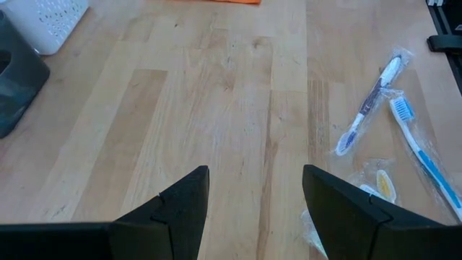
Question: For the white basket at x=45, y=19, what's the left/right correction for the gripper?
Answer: Left: 0.261 meters.

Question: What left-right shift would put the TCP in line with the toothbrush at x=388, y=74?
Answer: Right: 0.187 meters.

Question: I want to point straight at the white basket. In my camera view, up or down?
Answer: Up.

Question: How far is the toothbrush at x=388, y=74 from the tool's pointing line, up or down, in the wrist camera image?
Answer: Up: 0.024 meters.

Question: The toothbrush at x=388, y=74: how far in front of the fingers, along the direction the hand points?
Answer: Approximately 0.205 meters.

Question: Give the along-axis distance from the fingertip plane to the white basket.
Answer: Approximately 0.245 meters.

